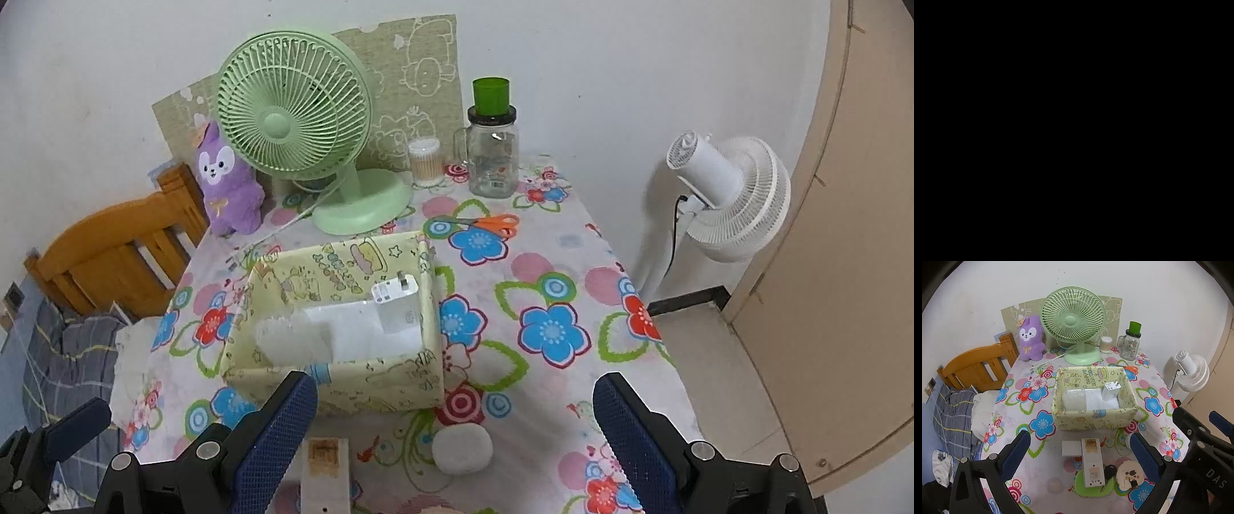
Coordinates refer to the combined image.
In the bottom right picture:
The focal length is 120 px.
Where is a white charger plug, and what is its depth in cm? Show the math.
Position in the image: (1111, 391)
Opposite edges: (1107, 401), (1114, 381)
Apparent size = sqrt((1114 - 1107)^2 + (401 - 381)^2) = 21 px
Real size: about 6.5 cm
Depth = focal length * real size / apparent size = 120 * 6.5 / 21 = 37.1 cm
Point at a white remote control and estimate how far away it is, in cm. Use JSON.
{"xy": [1091, 462], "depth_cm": 24.0}
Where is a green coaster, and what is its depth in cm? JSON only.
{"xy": [1094, 489], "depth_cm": 21.8}
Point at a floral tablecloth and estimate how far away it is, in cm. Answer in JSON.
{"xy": [1043, 472], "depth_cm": 24.9}
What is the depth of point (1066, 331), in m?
0.35
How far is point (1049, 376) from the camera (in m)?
0.47
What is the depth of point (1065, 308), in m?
0.28
